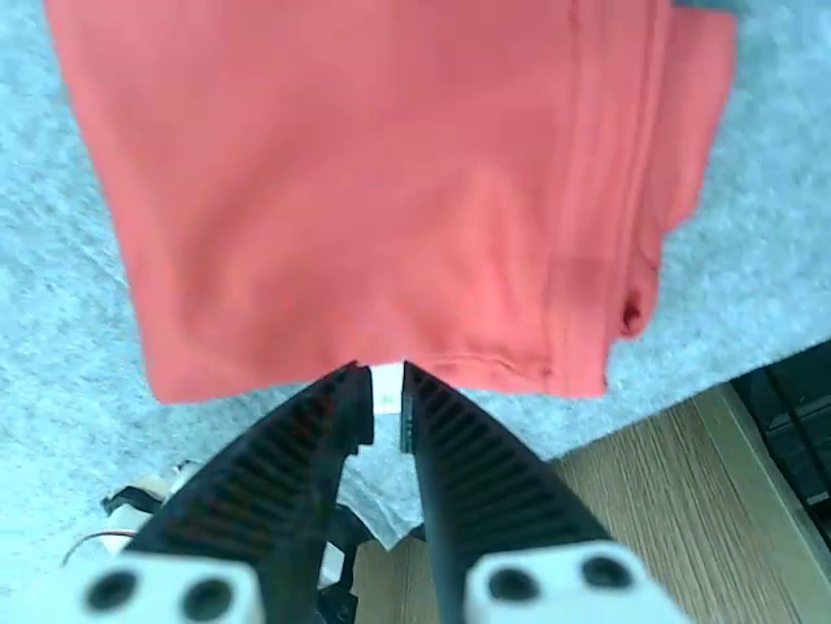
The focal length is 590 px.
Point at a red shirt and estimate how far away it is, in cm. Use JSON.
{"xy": [351, 182], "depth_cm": 17.1}
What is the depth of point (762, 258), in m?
0.177
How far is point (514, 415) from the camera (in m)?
0.219
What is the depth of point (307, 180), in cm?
17.3
